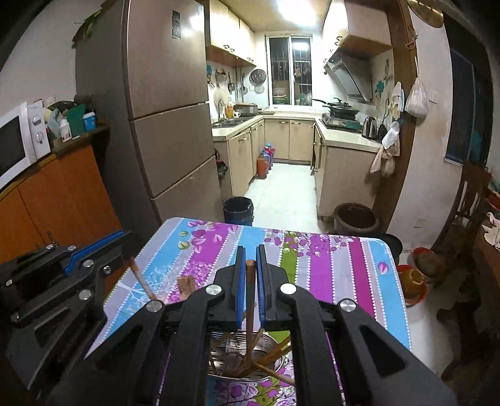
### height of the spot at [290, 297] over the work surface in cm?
33.5

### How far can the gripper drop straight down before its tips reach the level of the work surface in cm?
30.5

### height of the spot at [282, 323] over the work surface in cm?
33.2

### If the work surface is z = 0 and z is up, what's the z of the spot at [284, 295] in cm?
33.4

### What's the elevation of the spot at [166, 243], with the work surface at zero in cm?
0.0

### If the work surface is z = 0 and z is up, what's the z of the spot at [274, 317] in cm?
33.4

